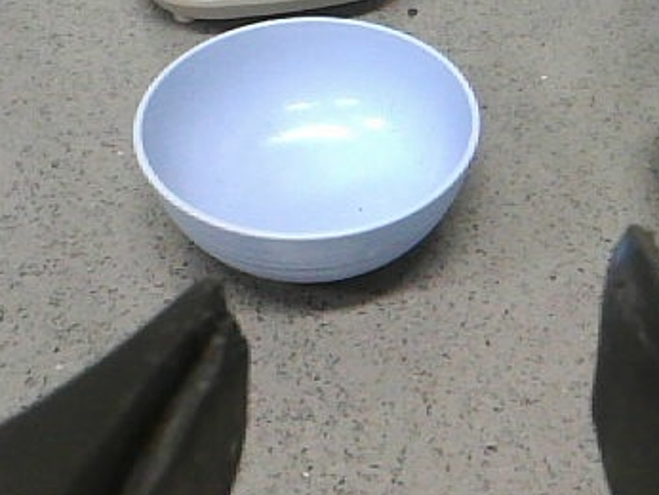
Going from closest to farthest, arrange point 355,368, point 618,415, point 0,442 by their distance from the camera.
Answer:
point 0,442 → point 618,415 → point 355,368

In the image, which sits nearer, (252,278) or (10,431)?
(10,431)

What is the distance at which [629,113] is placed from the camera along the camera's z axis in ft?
1.464

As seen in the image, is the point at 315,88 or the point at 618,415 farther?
the point at 315,88

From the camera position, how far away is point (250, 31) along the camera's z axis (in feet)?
1.334

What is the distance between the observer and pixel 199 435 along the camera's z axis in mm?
98

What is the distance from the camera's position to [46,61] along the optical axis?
1.595ft

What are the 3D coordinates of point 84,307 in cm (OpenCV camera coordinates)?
(-9.2, 2.2, 37.9)

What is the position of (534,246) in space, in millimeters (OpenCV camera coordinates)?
(86, 0, 391)

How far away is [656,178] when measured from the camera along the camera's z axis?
41.5 cm

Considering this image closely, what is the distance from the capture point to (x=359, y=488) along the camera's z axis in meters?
0.323

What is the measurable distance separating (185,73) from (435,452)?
184 millimetres

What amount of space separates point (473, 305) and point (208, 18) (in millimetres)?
220

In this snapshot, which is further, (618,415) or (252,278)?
(252,278)

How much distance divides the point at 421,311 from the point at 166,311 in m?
0.274

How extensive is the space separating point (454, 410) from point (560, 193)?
12.3 centimetres

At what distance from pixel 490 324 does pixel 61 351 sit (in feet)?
0.521

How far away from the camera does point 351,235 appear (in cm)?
32.4

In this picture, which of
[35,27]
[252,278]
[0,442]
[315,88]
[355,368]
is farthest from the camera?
[35,27]

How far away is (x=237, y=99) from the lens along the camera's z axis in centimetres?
41.4

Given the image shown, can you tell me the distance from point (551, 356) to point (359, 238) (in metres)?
0.090

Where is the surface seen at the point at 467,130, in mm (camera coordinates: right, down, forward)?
(54, -45, 362)

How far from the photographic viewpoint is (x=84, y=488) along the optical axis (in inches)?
2.78
